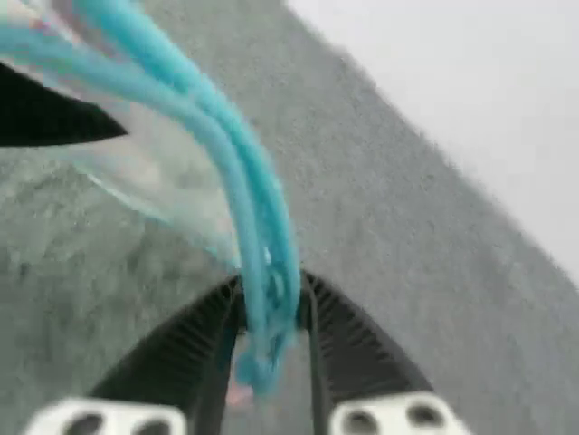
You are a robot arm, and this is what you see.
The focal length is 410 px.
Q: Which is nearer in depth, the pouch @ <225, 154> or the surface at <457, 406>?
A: The pouch @ <225, 154>.
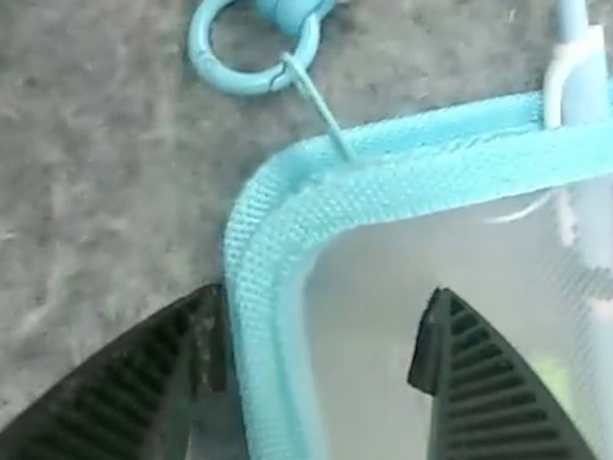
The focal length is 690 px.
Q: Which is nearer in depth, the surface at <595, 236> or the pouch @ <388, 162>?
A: The pouch @ <388, 162>.
